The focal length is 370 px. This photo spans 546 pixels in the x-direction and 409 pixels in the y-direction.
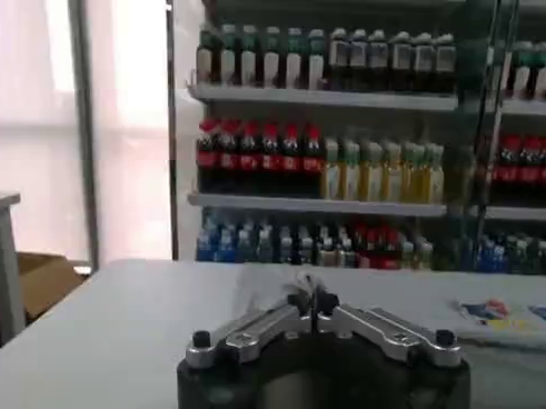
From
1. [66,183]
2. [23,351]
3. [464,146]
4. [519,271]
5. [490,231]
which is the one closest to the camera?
[23,351]

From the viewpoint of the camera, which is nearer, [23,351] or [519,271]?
[23,351]

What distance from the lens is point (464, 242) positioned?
3.819 ft

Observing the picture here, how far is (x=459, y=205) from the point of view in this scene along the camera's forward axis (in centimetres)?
117.4

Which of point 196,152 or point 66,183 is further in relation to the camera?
point 66,183

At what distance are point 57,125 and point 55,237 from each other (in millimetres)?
599

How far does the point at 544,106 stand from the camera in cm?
118.6

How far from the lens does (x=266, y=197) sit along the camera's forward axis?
49.05 inches

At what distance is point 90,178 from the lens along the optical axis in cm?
190.2

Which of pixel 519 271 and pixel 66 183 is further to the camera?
pixel 66 183

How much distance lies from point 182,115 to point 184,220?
13.54 inches

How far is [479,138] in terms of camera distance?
1.08 metres

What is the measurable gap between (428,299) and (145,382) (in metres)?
0.33

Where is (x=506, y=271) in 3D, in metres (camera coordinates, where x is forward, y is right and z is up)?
(1.291, 0.852, -0.245)

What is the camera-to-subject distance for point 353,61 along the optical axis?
1201mm

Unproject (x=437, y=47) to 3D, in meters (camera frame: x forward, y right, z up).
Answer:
(1.198, 0.548, 0.524)

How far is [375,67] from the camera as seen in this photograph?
47.41 inches

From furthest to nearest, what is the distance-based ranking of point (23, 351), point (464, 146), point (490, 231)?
1. point (490, 231)
2. point (464, 146)
3. point (23, 351)

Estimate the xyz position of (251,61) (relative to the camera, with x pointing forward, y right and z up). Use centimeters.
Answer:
(120.4, -6.8, 46.5)

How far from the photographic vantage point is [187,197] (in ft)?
4.17

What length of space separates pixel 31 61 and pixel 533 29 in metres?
2.20

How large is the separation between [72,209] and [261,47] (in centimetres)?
138.0

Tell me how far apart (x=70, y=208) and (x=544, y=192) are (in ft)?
7.09
